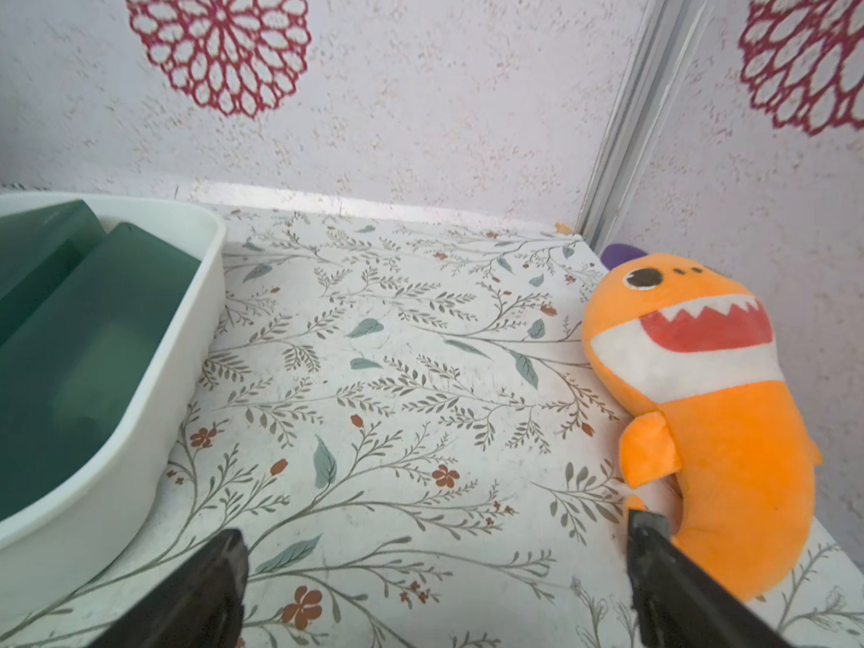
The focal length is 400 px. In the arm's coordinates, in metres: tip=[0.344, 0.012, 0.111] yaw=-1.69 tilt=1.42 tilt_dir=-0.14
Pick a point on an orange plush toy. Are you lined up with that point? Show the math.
Orange plush toy: pixel (717, 421)
Going straight down, the gripper lands: below the picture
Error right in the picture: about 0.157 m
Error up in the picture: about 0.099 m
Picture right, in the arm's axes = (cos(yaw), sin(yaw)) = (cos(-1.69), sin(-1.69)) = (-0.119, -0.993)
Picture up, in the arm's axes = (-sin(yaw), cos(yaw)) = (0.993, -0.119)
Move = error right * picture right + error up * picture up = 0.157 * (-0.119, -0.993) + 0.099 * (0.993, -0.119) = (0.080, -0.168) m
Target = tip + move = (0.344, 0.012) + (0.080, -0.168) = (0.424, -0.156) m
Length of the move = sqrt(0.080^2 + (-0.168)^2) = 0.186 m
Lined up (within 0.02 m)? 0.186 >= 0.02, so no
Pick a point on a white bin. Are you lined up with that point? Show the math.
White bin: pixel (169, 421)
Going straight down, the gripper lands: below the picture
Error right in the picture: about -0.128 m
Error up in the picture: about 0.088 m
Picture right, in the arm's axes = (cos(yaw), sin(yaw)) = (cos(-1.69), sin(-1.69)) = (-0.119, -0.993)
Picture up, in the arm's axes = (-sin(yaw), cos(yaw)) = (0.993, -0.119)
Move = error right * picture right + error up * picture up = -0.128 * (-0.119, -0.993) + 0.088 * (0.993, -0.119) = (0.103, 0.117) m
Target = tip + move = (0.344, 0.012) + (0.103, 0.117) = (0.447, 0.129) m
Length of the move = sqrt(0.103^2 + 0.117^2) = 0.156 m
Lined up (within 0.02 m)? 0.156 >= 0.02, so no
